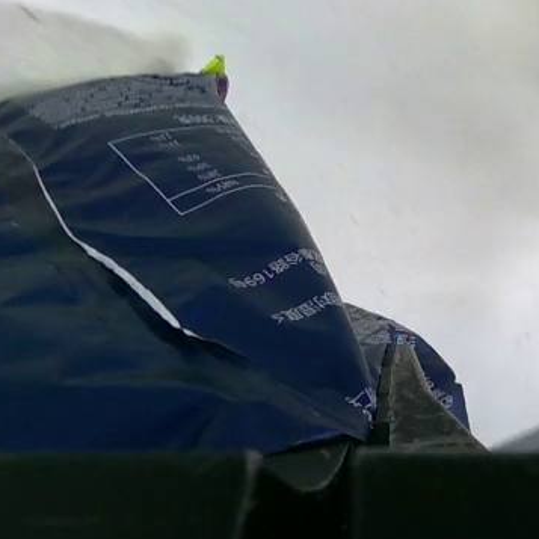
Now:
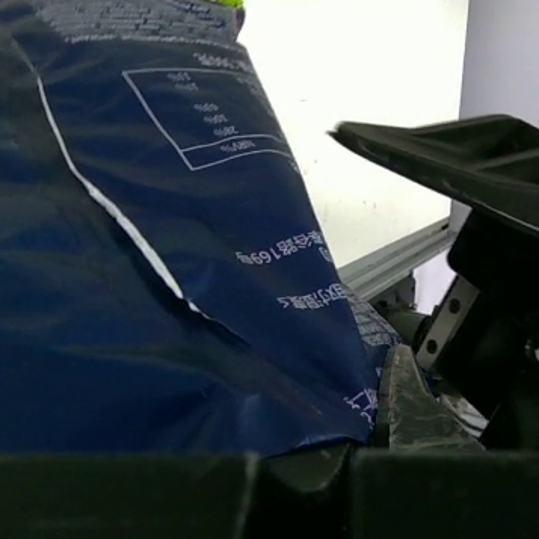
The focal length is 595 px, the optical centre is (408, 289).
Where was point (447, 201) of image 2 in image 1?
out of view
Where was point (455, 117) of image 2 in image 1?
out of view
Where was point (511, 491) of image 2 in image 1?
on the gripper
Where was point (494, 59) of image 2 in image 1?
out of view
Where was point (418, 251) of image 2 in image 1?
out of view
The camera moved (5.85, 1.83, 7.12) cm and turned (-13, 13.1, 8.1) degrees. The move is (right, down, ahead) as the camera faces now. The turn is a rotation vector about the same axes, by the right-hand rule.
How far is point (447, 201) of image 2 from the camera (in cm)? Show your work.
Same point in image 1: out of view, so can't triangulate
Depth ≈ 80.2 cm
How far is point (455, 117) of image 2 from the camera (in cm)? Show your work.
Same point in image 1: out of view, so can't triangulate
Depth ≈ 77.0 cm
